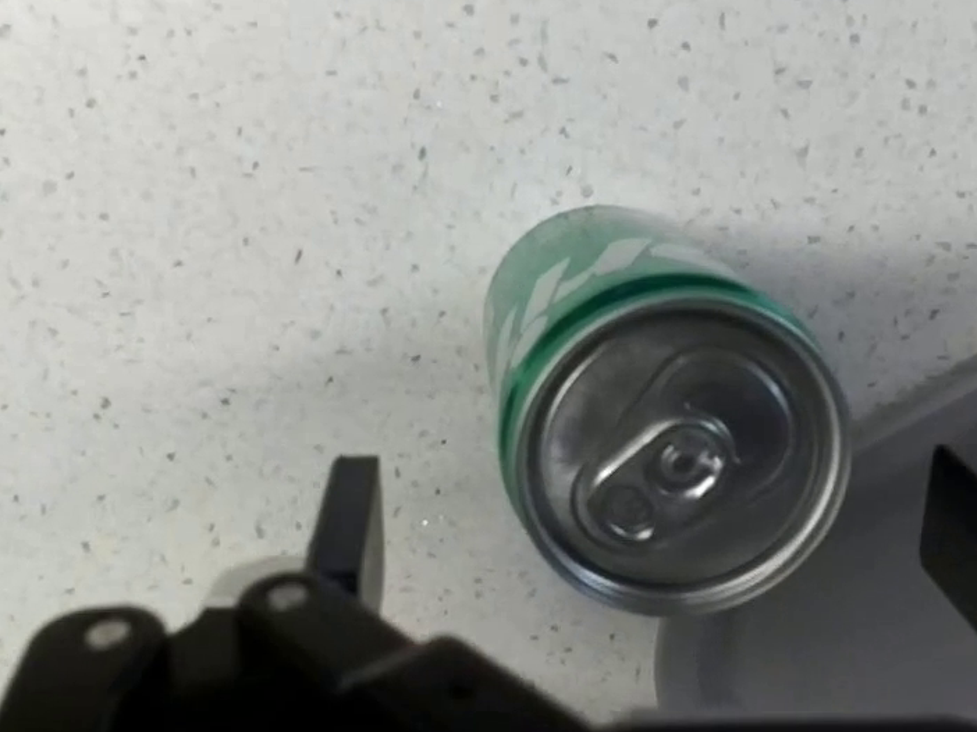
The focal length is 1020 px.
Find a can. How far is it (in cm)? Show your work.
Location: (672, 414)
Endpoints: (498, 428), (838, 385)
Size in the image = sqrt((838 - 498)**2 + (428 - 385)**2) = 343 px
Actual size ~ 5.8 cm
Depth = focal length * actual size / size in the image = 1020 * 5.8 / 343 = 17.2 cm
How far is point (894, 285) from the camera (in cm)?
26.2
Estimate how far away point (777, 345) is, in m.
0.170
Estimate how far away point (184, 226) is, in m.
0.257
